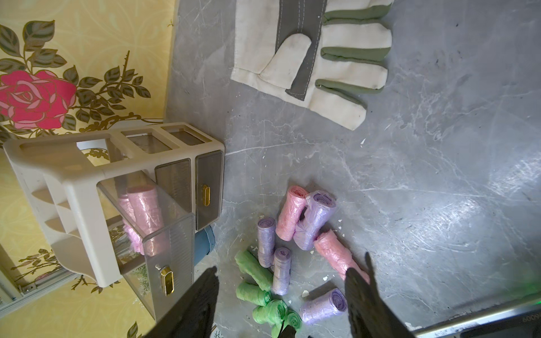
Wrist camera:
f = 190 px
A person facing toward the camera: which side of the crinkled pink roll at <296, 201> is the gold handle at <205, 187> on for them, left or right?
Right
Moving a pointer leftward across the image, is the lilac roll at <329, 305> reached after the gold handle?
No
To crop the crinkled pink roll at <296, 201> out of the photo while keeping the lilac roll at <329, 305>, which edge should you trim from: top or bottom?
Top
